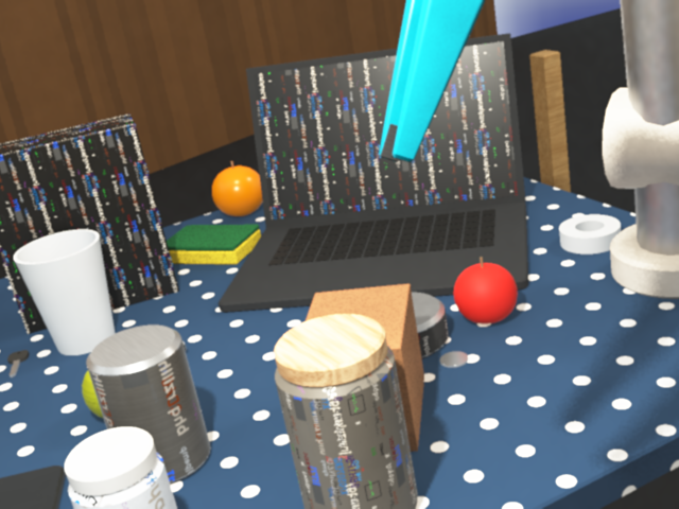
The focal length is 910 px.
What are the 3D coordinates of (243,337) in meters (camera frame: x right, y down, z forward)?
(-0.098, 0.085, 0.936)

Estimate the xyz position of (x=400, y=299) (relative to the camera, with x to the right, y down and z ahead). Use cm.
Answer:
(5.0, 3.7, 74.1)

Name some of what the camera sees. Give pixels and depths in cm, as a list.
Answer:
- key (17, 361): 96.9 cm
- coin (454, 360): 81.7 cm
- sponge (212, 244): 113.1 cm
- laptop (373, 199): 115.7 cm

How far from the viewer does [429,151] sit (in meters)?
1.13

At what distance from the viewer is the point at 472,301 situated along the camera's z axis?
33.31 inches

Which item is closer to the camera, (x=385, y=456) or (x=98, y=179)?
(x=385, y=456)

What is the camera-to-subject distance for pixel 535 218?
43.05 inches

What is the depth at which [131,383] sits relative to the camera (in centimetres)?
68.0

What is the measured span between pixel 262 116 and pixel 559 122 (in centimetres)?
154.3

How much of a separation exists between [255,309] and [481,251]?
0.26 m

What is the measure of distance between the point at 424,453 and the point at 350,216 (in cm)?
51.2

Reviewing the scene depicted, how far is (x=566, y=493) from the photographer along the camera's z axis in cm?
63.0

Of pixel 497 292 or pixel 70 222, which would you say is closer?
pixel 497 292

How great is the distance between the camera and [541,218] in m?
1.09

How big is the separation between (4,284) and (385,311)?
26.25 inches

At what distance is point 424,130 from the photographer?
0.40 meters

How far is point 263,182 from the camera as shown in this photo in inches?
46.70

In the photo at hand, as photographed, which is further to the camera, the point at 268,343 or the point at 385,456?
the point at 268,343
